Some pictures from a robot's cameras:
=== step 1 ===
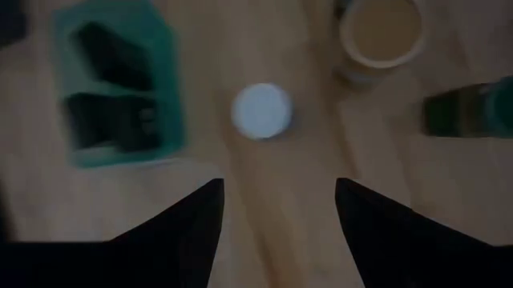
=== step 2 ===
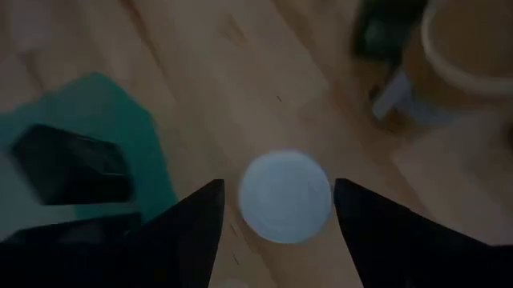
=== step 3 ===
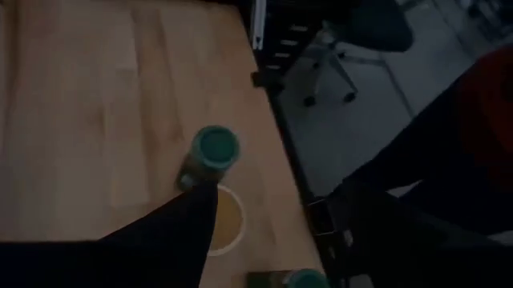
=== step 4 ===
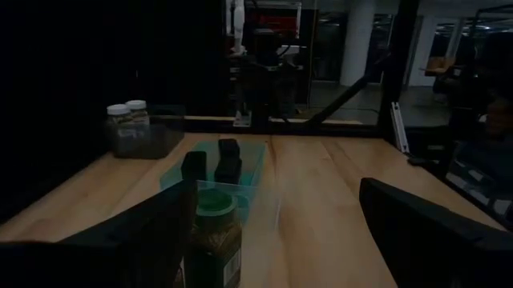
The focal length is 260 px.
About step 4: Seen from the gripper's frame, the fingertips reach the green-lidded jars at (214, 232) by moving 4.7 centimeters left, 8.4 centimeters down and 8.0 centimeters forward.
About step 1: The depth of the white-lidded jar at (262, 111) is 21.2 centimeters.
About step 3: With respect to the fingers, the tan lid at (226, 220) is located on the left.
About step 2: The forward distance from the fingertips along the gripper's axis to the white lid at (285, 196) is 1.1 centimeters.
